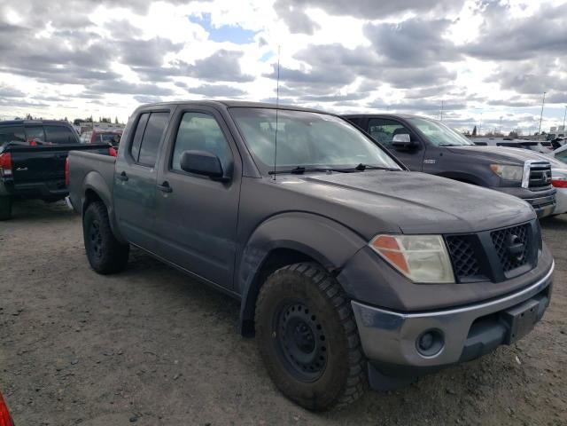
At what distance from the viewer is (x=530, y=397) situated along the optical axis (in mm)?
2848

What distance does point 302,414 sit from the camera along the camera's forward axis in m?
2.62

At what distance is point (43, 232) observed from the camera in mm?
7586

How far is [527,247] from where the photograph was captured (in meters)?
2.76

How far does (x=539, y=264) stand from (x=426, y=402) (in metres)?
1.10

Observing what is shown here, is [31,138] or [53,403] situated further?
[31,138]

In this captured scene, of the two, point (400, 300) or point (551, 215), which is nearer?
point (400, 300)

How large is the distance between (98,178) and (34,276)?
1.36 m

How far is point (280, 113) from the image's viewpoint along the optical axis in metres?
3.80

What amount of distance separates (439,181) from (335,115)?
1.38 metres

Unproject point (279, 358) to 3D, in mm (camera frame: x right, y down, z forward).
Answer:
(-24, 891, 2754)

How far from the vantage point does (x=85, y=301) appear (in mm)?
4371

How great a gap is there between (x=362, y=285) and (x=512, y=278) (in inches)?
35.4

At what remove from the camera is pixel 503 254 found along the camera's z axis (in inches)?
99.8

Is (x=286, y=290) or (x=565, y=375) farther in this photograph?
(x=565, y=375)

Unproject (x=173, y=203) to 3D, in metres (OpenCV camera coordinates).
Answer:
(-0.91, -0.08, 3.72)

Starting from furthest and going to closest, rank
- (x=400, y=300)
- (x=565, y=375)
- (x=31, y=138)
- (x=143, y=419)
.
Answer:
(x=31, y=138), (x=565, y=375), (x=143, y=419), (x=400, y=300)

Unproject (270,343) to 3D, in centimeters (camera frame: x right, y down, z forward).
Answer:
(-8, 80, 279)

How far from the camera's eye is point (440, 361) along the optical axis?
222 centimetres

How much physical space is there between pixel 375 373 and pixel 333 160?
174cm

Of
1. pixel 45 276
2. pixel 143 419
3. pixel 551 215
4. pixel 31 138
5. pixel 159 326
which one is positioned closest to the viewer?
pixel 143 419

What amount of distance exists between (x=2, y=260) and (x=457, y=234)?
5726mm

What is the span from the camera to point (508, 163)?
253 inches
